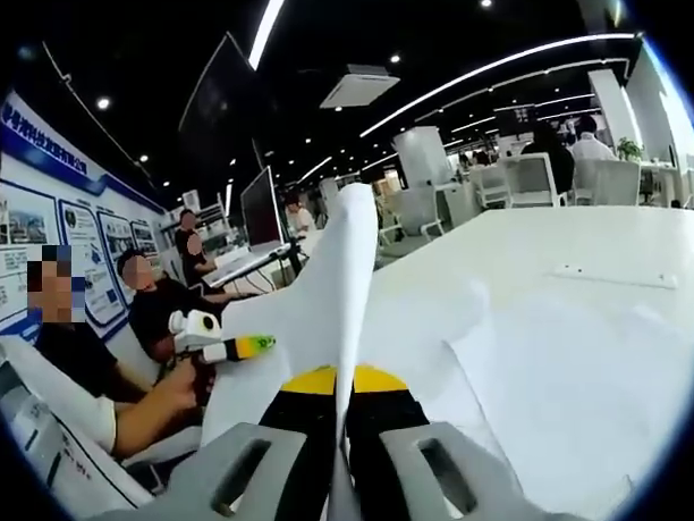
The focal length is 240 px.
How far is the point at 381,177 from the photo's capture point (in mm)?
5484

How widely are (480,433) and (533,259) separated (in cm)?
39.7

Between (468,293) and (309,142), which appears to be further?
(309,142)

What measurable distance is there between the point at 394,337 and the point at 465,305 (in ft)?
0.42

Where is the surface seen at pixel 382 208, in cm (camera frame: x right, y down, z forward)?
(41.1, -59.9, 268.0)

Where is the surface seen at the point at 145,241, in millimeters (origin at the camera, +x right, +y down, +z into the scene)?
(-3171, -303, 2767)

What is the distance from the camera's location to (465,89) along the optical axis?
12.164 feet

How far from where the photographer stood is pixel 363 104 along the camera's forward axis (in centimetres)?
325.6

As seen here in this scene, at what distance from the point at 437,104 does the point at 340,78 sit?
3414mm

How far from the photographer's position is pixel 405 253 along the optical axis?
6.534 ft

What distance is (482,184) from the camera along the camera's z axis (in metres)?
2.97

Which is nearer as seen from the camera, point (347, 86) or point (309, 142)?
point (347, 86)

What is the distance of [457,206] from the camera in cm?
317.9

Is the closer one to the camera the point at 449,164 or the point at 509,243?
the point at 509,243

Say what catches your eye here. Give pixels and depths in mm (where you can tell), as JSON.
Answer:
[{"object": "monitor", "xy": [260, 206], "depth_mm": 748}, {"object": "loose sheet", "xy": [569, 381]}]

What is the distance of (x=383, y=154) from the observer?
17.989ft

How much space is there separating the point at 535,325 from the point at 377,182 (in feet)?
18.39

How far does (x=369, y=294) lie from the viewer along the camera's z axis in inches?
20.69
